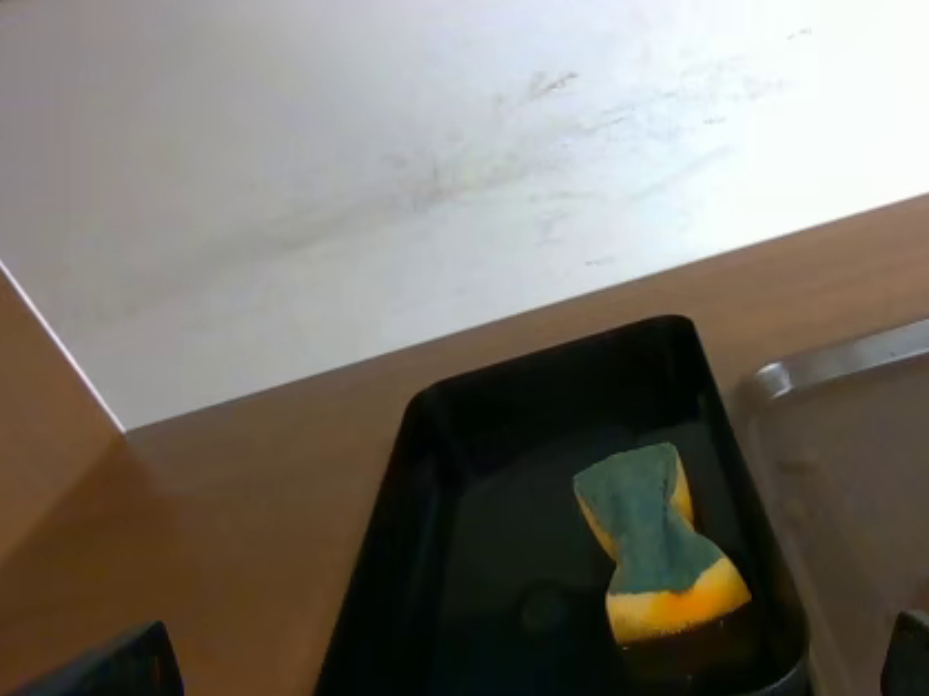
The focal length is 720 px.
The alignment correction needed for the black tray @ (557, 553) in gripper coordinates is 10 millimetres right and 155 millimetres down.
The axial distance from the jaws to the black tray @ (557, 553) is 220 millimetres.
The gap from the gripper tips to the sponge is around 213 millimetres.
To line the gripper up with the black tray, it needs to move 10 millimetres right.
